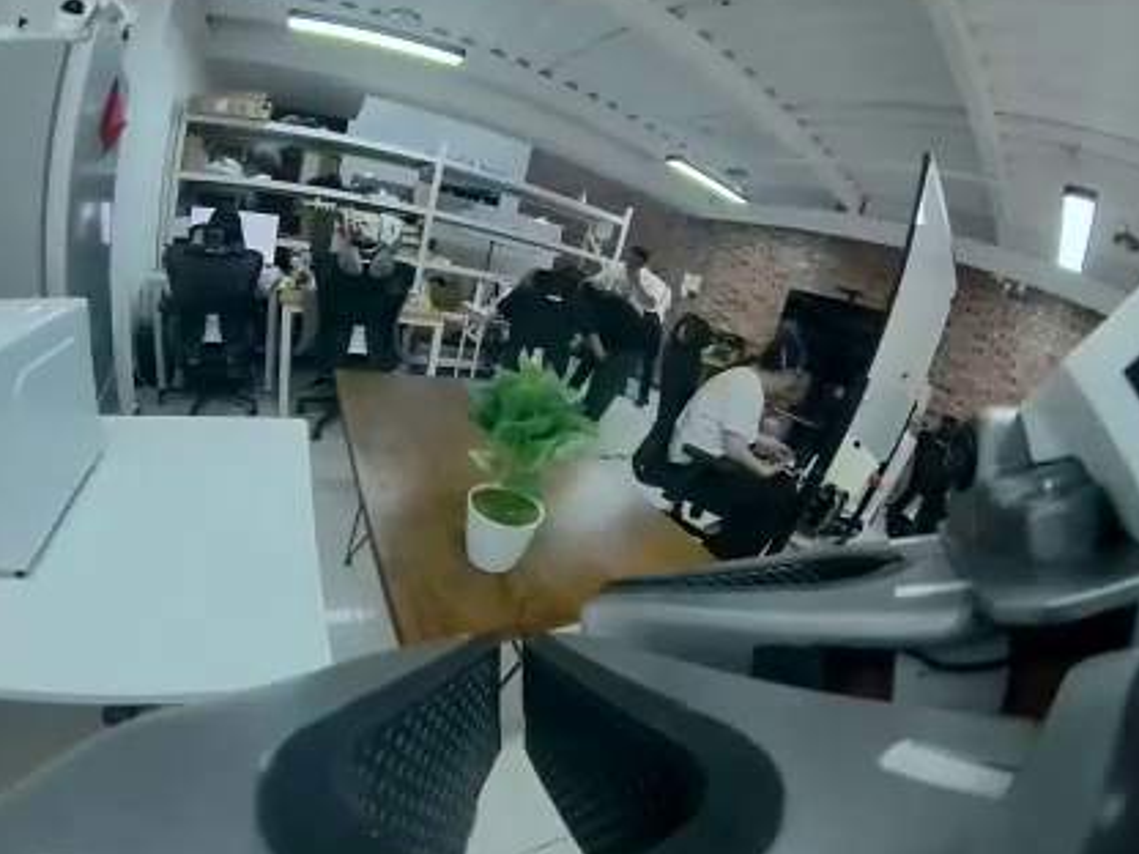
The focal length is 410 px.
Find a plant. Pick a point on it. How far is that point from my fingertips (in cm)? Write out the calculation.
Where the fingertips would meet: at (540, 626), depth ~ 11.0 cm
Plant: at (527, 417), depth ~ 51.4 cm
Forward = object depth - fingertip depth = 51.4 - 11.0 = 40.4 cm
Right of the fingertips ~ 1.1 cm
Down from the fingertips ~ -7.7 cm
Straight-line distance = sqrt(forward**2 + right**2 + down**2) = sqrt(40.4**2 + 1.1**2 + (-7.7)**2) = 41.1 cm
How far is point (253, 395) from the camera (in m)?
2.513
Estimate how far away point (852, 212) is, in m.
3.392
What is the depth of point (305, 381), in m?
2.817
